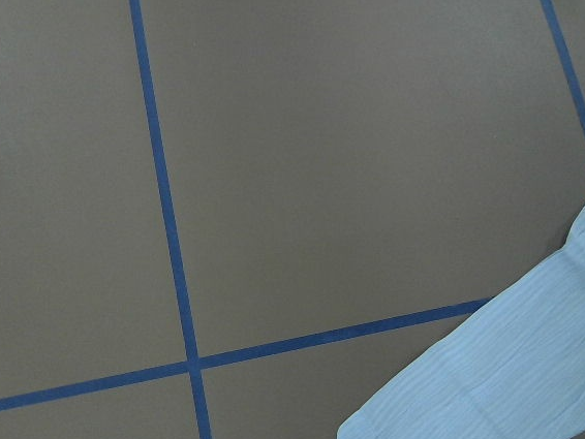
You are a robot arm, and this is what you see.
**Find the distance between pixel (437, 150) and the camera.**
45.2 cm.

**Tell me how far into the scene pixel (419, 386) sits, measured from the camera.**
41.7 cm.

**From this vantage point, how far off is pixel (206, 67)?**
46.1 cm.

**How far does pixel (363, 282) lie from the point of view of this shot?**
43.2 cm.

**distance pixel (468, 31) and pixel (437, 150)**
12.6 cm.

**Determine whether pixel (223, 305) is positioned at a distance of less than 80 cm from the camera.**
Yes.

